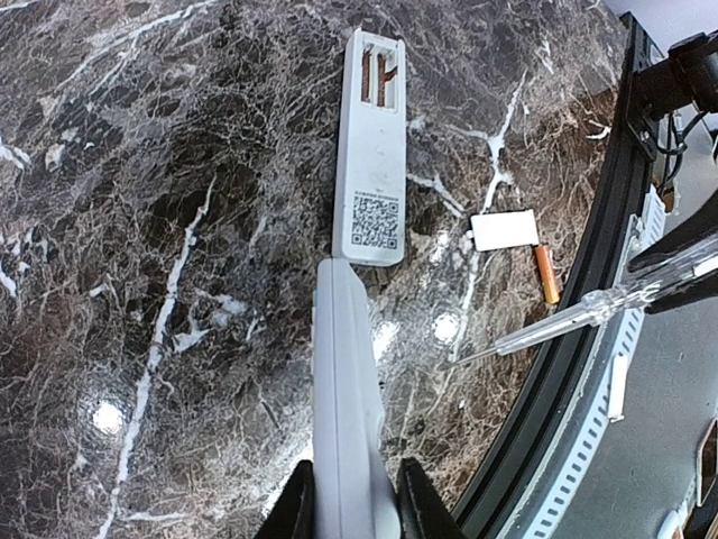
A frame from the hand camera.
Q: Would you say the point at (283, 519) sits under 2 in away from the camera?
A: no
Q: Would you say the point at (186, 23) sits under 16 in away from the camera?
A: yes
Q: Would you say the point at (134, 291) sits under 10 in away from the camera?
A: yes
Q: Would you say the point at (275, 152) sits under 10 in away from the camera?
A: yes
